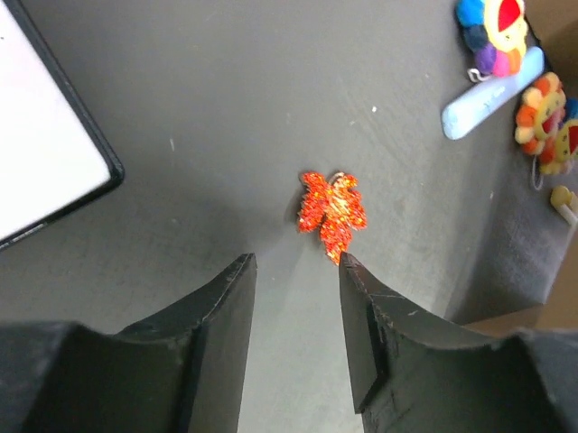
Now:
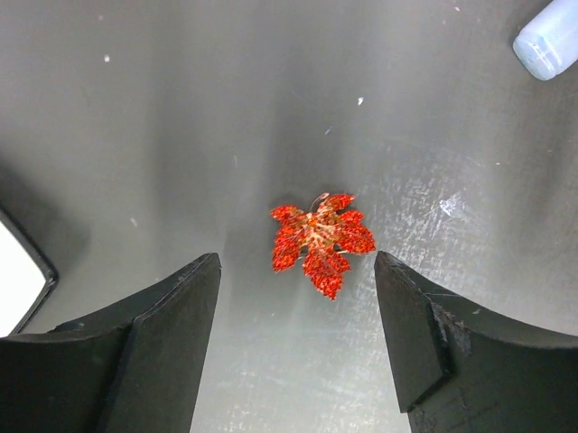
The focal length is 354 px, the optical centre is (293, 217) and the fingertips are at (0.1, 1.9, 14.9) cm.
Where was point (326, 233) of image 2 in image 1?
[340, 206]
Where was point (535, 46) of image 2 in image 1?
[452, 118]
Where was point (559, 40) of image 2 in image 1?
[463, 119]
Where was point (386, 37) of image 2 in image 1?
[395, 72]
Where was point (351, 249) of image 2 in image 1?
[353, 223]
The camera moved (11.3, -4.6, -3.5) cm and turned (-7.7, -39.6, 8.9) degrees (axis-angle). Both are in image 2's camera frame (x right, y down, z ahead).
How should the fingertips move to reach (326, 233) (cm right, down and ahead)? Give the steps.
Match in image 1: (340, 206)
Lens distortion: small
Corrected for the turn = (340, 206) rotated by (7.7, 39.6, -8.9) degrees = (669, 103)
Parallax in x = 669 - 326 = 343 px
Pixels from centre = 669 - 293 = 376 px
Depth = (focal length * move right - pixels from centre * move ahead) / parallax = (354 * 11.3 - 376 * (-3.5)) / 343 = (4000.2 - (-1316)) / 343 = 5316.2 / 343 = 15.5 cm
Right of the camera = (x - centre x) * depth / focal length = (326 - 293) * 15.5 / 354 = 1.4 cm
Down from the camera = (y - centre y) * depth / focal length = (233 - 217) * 15.5 / 354 = 0.7 cm
Offset = (right, down, depth) - fingertips = (1.4, 0.7, 15.5) - (0.1, 1.9, 14.9) = (1.3, -1.2, 0.6) cm
Between the fingers? maybe
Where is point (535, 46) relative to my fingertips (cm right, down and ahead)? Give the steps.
Match in image 1: (452, 118)
Lens distortion: small
Corrected for the turn = (452, 118) rotated by (7.7, 39.6, -8.9) degrees = (1004, -167)
Parallax in x = 1004 - 535 = 469 px
Pixels from centre = 1004 - 293 = 711 px
Depth = (focal length * move right - pixels from centre * move ahead) / parallax = (354 * 11.3 - 711 * (-3.5)) / 469 = (4000.2 - (-2488.5)) / 469 = 6488.7 / 469 = 13.8 cm
Right of the camera: about 9.6 cm
Down from the camera: about -6.8 cm
Offset = (right, down, depth) - fingertips = (9.6, -6.8, 13.8) - (0.1, 1.9, 14.9) = (9.5, -8.7, -1.1) cm
Between the fingers? no
